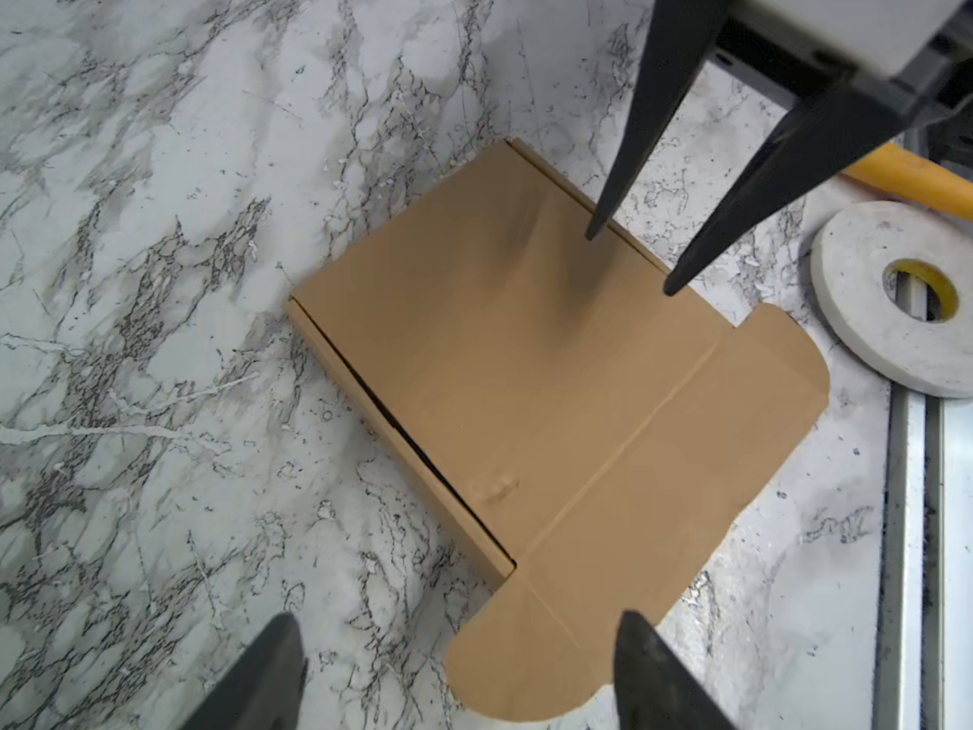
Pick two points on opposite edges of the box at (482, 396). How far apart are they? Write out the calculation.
Actual span ~ 19.8 cm
Edges: (321, 270), (701, 568)
Span in the image = sqrt((701 - 321)**2 + (568 - 270)**2) = 483 px
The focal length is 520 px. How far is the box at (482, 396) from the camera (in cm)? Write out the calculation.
Distance = focal length * actual span / span in the image = 520 * 19.8 / 483 = 21.3 cm
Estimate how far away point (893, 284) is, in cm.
31.8
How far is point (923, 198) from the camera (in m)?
0.32
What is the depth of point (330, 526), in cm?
25.4
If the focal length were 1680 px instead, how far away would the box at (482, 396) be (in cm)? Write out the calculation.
Distance = focal length * actual span / span in the image = 1680 * 19.8 / 483 = 68.9 cm
